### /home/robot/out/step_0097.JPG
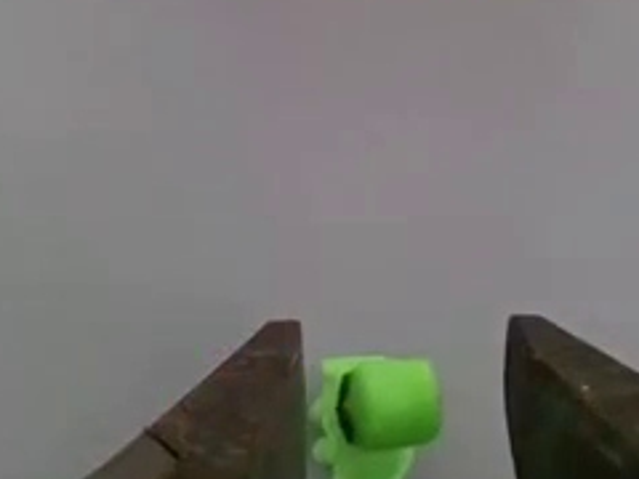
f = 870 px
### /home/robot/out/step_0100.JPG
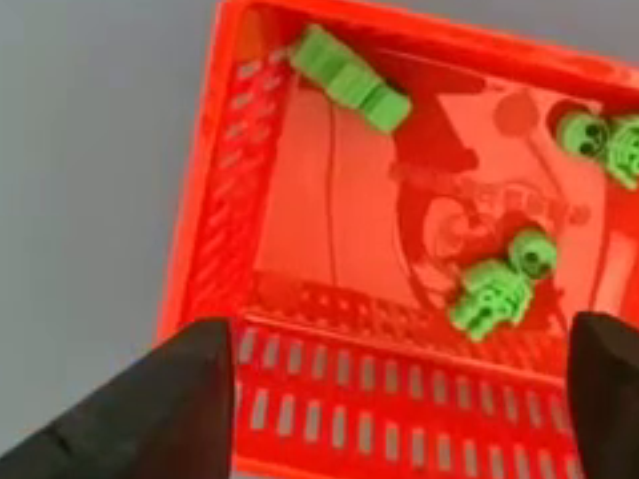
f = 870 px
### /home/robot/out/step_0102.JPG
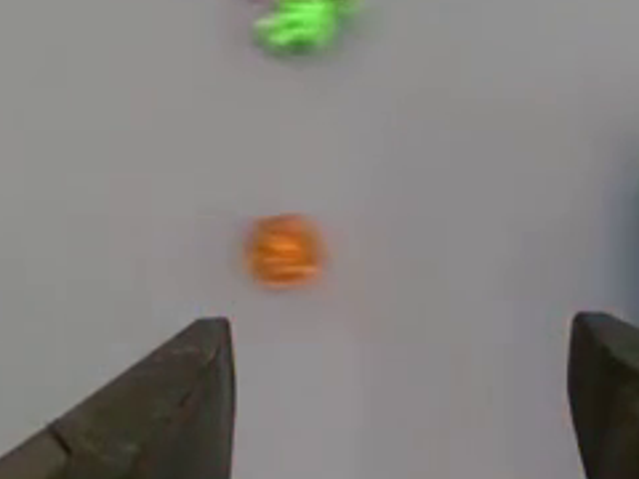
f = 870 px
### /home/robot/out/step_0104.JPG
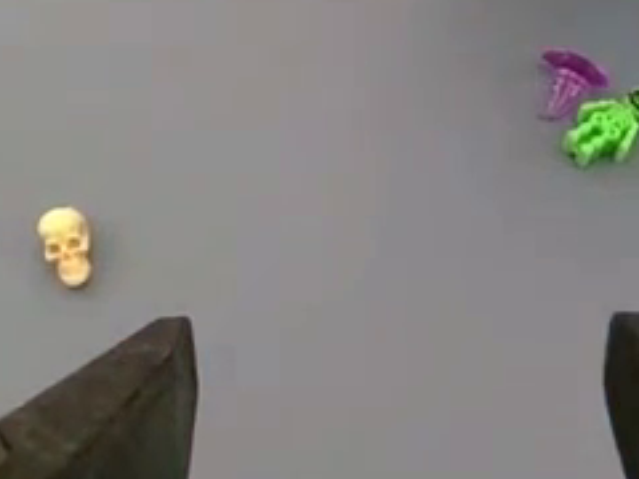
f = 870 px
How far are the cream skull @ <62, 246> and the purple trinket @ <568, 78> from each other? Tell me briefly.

About 6.8 inches apart.

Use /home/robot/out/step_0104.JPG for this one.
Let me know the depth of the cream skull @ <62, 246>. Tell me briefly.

10.2 inches, roughly.

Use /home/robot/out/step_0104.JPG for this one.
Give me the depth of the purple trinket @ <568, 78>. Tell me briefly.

About 11.4 inches from the camera.

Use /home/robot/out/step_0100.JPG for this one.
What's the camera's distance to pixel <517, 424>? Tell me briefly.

9.3 inches from the camera.

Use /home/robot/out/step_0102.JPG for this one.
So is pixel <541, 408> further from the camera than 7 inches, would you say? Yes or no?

Yes

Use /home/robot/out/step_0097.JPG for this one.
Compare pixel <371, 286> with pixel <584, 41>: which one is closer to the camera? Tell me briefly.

Pixel <371, 286>, by the look of it.

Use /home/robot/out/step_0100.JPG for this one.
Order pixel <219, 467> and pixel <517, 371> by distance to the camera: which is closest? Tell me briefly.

Should be pixel <219, 467>.

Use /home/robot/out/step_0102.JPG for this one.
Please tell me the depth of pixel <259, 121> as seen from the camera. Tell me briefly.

That's 11.4 inches.

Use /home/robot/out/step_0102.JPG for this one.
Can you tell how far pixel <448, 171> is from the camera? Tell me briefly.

Estimated at 11.9 inches.

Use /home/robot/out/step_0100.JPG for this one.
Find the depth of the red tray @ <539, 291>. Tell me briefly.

Close to 9.5 inches.

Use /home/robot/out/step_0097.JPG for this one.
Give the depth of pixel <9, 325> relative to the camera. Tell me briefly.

5.2 inches.

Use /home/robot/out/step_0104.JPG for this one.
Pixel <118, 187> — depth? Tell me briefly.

Roughly 11.0 inches.

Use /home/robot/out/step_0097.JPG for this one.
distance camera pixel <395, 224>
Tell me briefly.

Maybe 5.9 inches.

